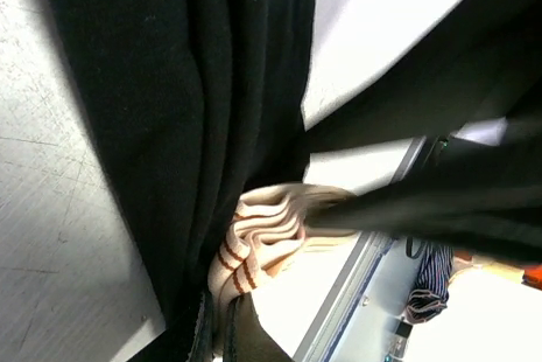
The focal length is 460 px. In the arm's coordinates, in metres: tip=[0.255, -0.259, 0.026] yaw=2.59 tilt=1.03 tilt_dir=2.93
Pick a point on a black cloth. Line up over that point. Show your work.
Black cloth: at (187, 50)
Where the gripper would land: (185, 276)
Gap right in the image ≈ -0.005 m
Gap up in the image ≈ 0.075 m
Image right, in the arm's axes = (cos(yaw), sin(yaw)) = (cos(2.59), sin(2.59)) = (-0.852, 0.524)
Image up, in the arm's axes = (-sin(yaw), cos(yaw)) = (-0.524, -0.852)
Move = gap right × image right + gap up × image up = -0.005 × (-0.852, 0.524) + 0.075 × (-0.524, -0.852) = (-0.035, -0.067) m
New position = tip + move = (0.255, -0.259) + (-0.035, -0.067) = (0.220, -0.326) m
Length of the move = √((-0.035)² + (-0.067)²) = 0.076 m
Lined up already (within 0.02 m)? 0.076 ≥ 0.02, so no
